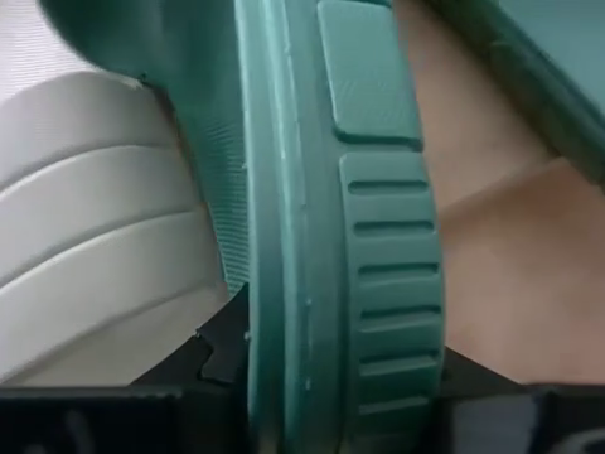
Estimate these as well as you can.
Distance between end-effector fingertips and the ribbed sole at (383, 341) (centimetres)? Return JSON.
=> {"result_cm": 5}
